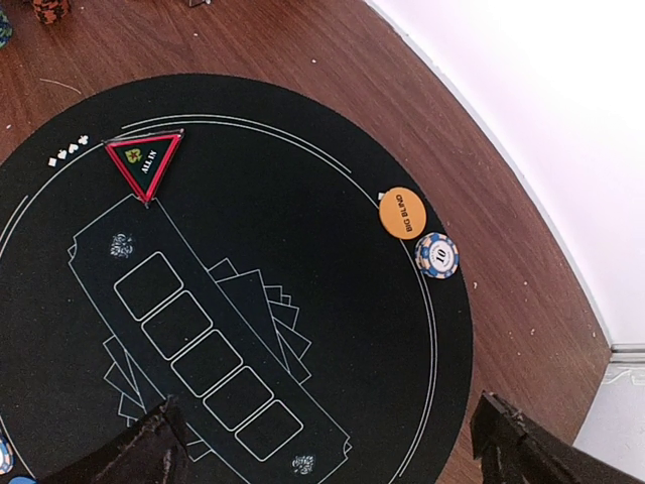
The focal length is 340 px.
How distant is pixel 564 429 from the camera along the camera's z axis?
344 mm

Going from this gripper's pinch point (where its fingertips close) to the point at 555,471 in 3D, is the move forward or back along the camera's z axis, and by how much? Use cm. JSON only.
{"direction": "back", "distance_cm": 4.2}

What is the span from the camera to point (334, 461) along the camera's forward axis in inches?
9.53

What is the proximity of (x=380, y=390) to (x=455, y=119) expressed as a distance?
30.4 cm

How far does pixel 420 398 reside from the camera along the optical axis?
0.279 meters

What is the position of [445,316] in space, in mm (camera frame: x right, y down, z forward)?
(112, 72, 304)

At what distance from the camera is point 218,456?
0.214m

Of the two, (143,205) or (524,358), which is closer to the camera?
(143,205)

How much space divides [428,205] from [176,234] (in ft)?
0.748

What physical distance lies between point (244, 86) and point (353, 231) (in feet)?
0.536

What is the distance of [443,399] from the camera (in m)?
0.287

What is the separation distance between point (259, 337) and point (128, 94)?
23.3 cm

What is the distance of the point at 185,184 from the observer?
249 millimetres

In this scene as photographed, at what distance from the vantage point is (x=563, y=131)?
1.051 ft

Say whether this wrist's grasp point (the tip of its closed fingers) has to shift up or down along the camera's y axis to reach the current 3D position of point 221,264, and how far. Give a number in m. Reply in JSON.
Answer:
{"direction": "up", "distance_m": 0.036}

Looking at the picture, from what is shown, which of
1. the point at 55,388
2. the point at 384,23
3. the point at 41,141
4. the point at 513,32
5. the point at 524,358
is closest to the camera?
the point at 55,388

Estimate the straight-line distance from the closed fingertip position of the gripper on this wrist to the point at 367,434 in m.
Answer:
0.200

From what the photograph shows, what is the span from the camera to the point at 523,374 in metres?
0.329

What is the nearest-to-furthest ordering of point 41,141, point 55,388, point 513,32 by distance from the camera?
point 55,388
point 41,141
point 513,32

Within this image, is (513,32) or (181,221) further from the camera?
(513,32)

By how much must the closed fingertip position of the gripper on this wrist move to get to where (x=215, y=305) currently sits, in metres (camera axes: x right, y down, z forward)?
(-0.084, -0.006, 0.147)

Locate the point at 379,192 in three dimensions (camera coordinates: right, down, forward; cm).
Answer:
(4.7, -4.3, 30.6)

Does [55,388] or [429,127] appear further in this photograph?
[429,127]

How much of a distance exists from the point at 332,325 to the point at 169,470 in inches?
7.71

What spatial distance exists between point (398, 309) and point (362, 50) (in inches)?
10.85

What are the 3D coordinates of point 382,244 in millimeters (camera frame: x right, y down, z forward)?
(48, 4, 296)

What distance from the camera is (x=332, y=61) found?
0.322 m
